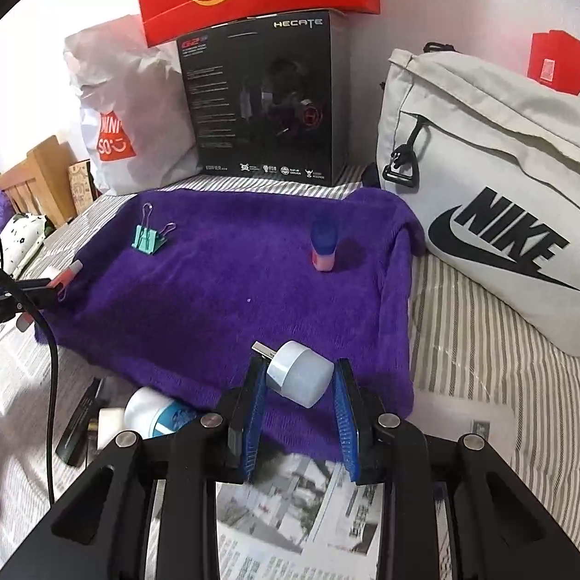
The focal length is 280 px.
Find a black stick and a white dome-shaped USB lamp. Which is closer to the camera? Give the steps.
Black stick: pixel (79, 423), depth ≈ 15.1 cm
White dome-shaped USB lamp: pixel (302, 373), depth ≈ 10.9 cm
Compare the depths: 10.9 < 15.1
Closer: white dome-shaped USB lamp
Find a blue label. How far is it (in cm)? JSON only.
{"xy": [172, 418], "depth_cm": 13.9}
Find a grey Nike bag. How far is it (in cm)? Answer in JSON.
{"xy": [515, 221], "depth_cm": 16.5}
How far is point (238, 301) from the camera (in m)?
0.230
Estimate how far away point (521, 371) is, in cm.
17.2
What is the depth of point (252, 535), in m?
0.119
